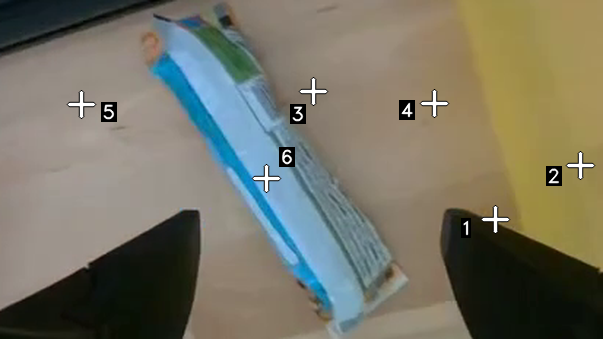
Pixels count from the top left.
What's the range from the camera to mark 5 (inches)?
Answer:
7.2 inches.
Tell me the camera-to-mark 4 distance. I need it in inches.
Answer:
7.3 inches.
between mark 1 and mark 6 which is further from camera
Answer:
Mark 1.
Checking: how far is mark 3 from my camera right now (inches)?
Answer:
7.3 inches.
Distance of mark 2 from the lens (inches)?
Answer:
7.5 inches.
